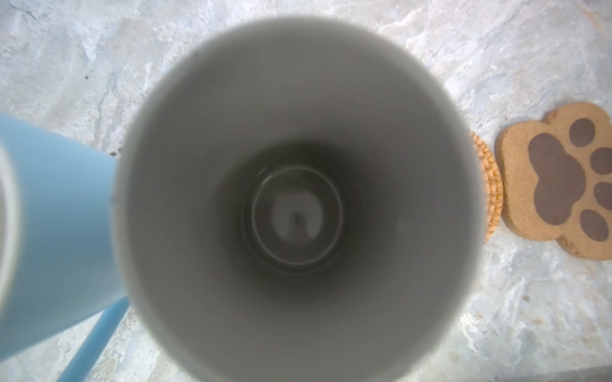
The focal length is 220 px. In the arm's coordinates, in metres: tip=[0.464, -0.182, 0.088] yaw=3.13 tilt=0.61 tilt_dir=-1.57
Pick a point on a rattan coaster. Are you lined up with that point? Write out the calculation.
Rattan coaster: at (491, 175)
Spot straight below the gripper: (299, 280)
Gap right in the image ~ 0.152 m
Gap up in the image ~ 0.075 m
Image right, in the arm's axes = (cos(yaw), sin(yaw)) = (cos(3.13), sin(3.13)) = (-1.000, 0.012)
Image up, in the arm's axes = (-sin(yaw), cos(yaw)) = (-0.012, -1.000)
Move = gap right * image right + gap up * image up = 0.152 * (-1.000, 0.012) + 0.075 * (-0.012, -1.000) = (-0.153, -0.073) m
New position = tip + move = (0.464, -0.182) + (-0.153, -0.073) = (0.311, -0.255) m
Length of the move = sqrt((-0.153)**2 + (-0.073)**2) = 0.170 m
Lined up (within 0.02 m)? 0.170 >= 0.02, so no
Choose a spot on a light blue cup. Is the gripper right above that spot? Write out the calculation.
Light blue cup: at (60, 279)
Spot straight below the gripper: (299, 280)
Gap right in the image ~ -0.075 m
Gap up in the image ~ 0.022 m
Image right, in the arm's axes = (cos(yaw), sin(yaw)) = (cos(3.13), sin(3.13)) = (-1.000, 0.012)
Image up, in the arm's axes = (-sin(yaw), cos(yaw)) = (-0.012, -1.000)
Move = gap right * image right + gap up * image up = -0.075 * (-1.000, 0.012) + 0.022 * (-0.012, -1.000) = (0.075, -0.023) m
New position = tip + move = (0.464, -0.182) + (0.075, -0.023) = (0.539, -0.205) m
Length of the move = sqrt(0.075**2 + (-0.023)**2) = 0.078 m
Lined up (within 0.02 m)? 0.078 >= 0.02, so no
